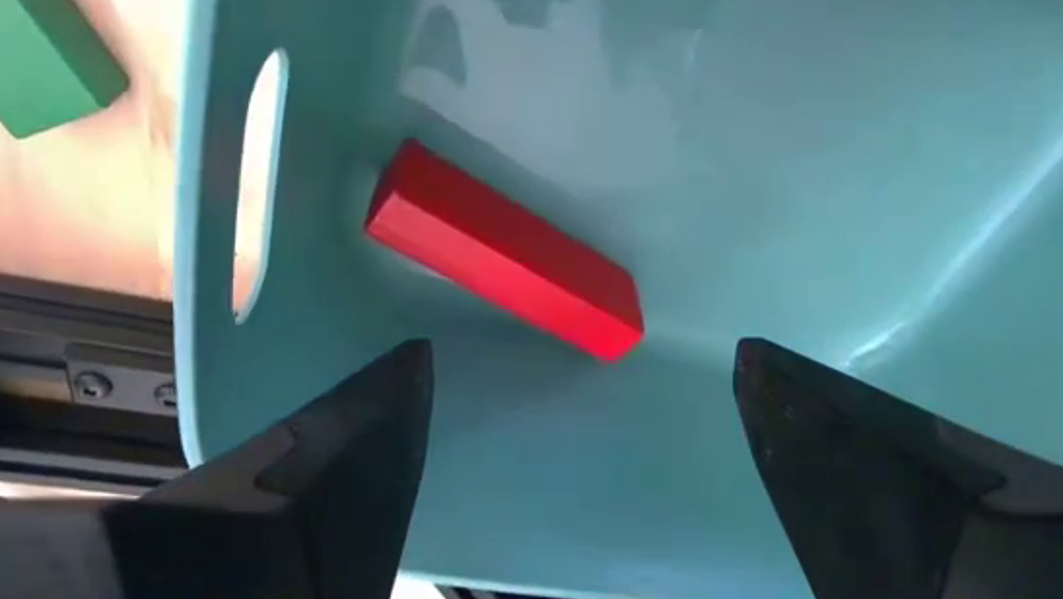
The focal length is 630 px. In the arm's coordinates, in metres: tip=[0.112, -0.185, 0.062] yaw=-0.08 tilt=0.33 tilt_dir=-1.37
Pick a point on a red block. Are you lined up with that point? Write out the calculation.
Red block: pixel (444, 218)
Where the gripper would land: (534, 169)
Gap right in the image ≈ -0.024 m
Gap up in the image ≈ 0.000 m
Image right, in the arm's axes = (cos(yaw), sin(yaw)) = (cos(-0.08), sin(-0.08)) = (0.997, -0.080)
Image up, in the arm's axes = (-sin(yaw), cos(yaw)) = (0.080, 0.997)
Move = gap right × image right + gap up × image up = -0.024 × (0.997, -0.080) + 0.000 × (0.080, 0.997) = (-0.024, 0.002) m
New position = tip + move = (0.112, -0.185) + (-0.024, 0.002) = (0.088, -0.183) m
Length of the move = √((-0.024)² + 0.002²) = 0.024 m
Lined up (within 0.02 m)? 0.024 ≥ 0.02, so no
